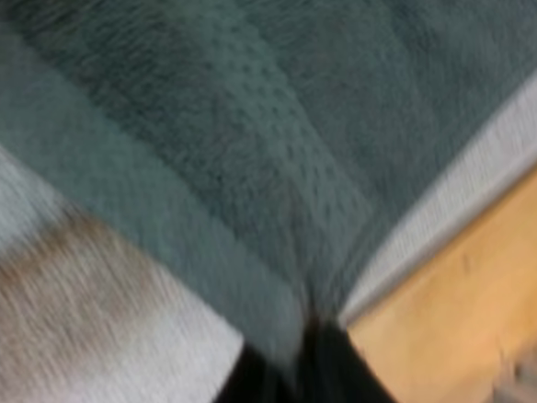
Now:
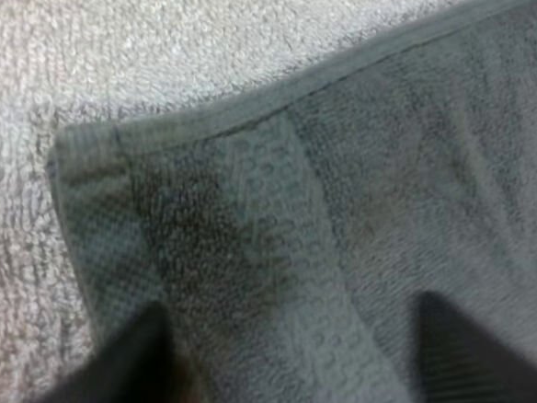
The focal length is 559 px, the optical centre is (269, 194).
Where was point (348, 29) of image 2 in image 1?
out of view
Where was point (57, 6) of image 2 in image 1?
out of view
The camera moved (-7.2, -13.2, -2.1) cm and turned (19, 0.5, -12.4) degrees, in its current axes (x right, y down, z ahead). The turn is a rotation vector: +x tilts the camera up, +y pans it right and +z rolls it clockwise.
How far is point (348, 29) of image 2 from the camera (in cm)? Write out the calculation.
In image 1: out of view, so can't triangulate
Depth by eye ≈ 18.9 cm
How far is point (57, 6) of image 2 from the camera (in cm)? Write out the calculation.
In image 1: out of view, so can't triangulate
Depth by eye ≈ 14.6 cm
